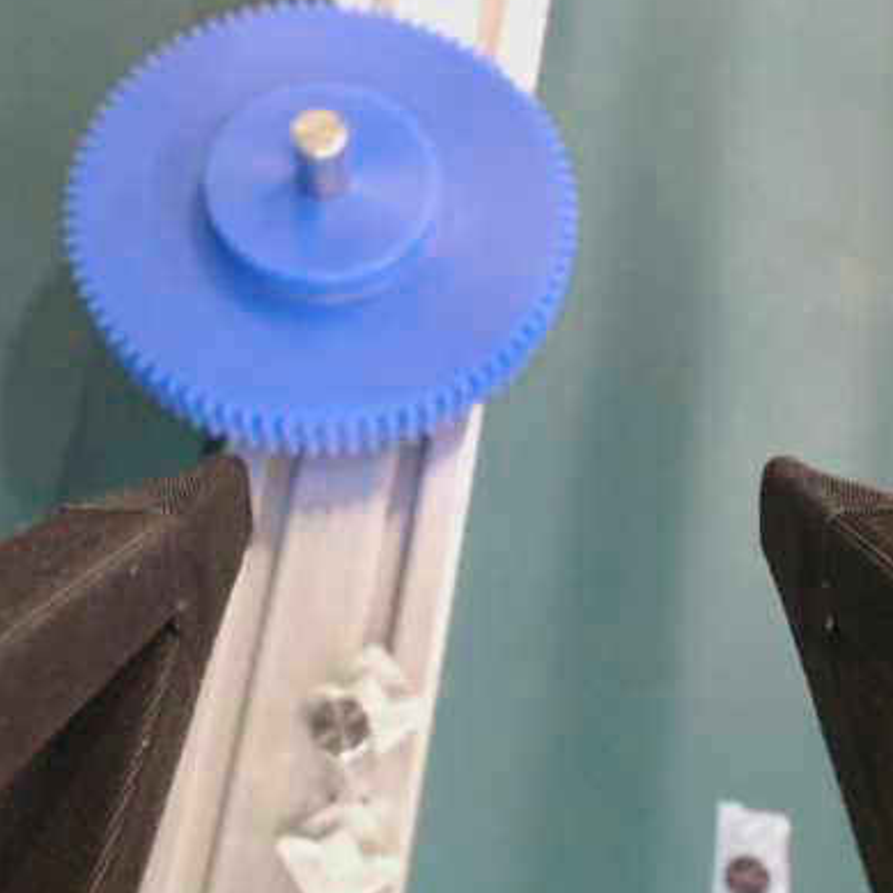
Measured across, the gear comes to 121 mm.
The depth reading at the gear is 338 mm.
